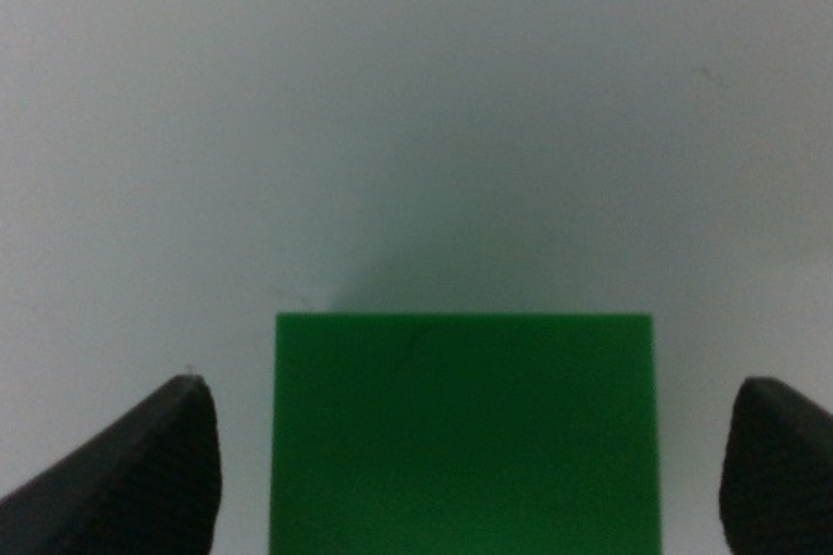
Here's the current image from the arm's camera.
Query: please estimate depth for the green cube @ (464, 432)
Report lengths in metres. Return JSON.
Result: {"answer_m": 0.112}
